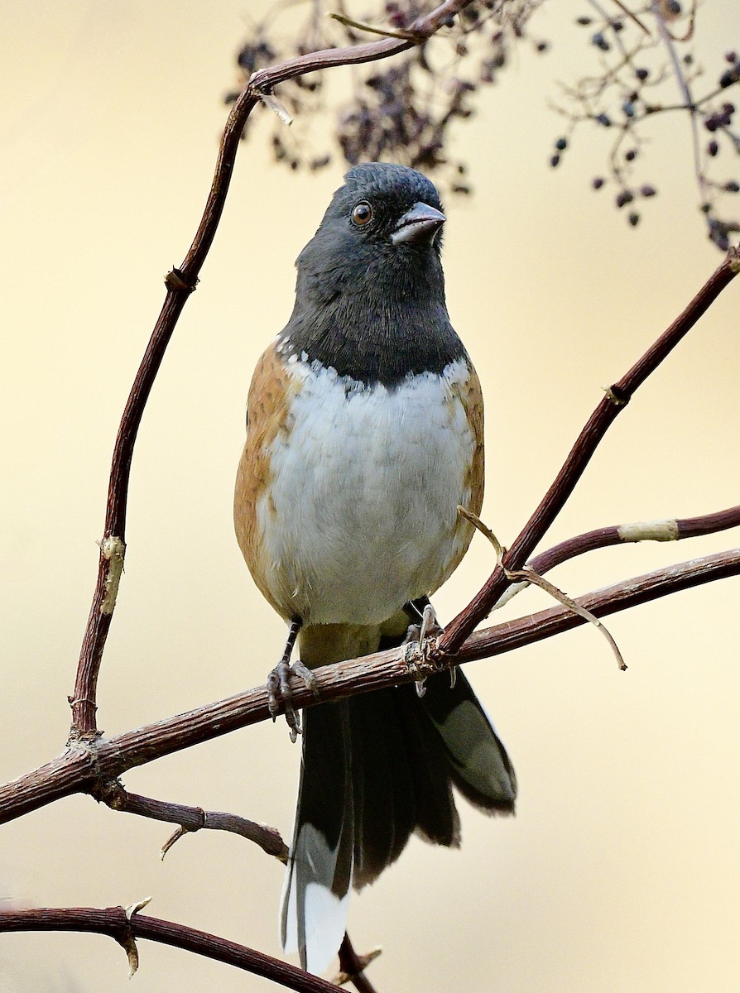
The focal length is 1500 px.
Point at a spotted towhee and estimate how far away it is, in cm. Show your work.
Position in the image: (366, 538)
Edge pixels: (324, 967), (372, 163)
Apparent size = sqrt((372 - 324)**2 + (967 - 163)**2) = 805 px
True size ~ 18.5 cm
Depth = focal length * true size / apparent size = 1500 * 18.5 / 805 = 34.5 cm
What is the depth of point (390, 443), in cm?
33.3
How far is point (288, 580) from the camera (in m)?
0.359
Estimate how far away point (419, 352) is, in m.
0.336
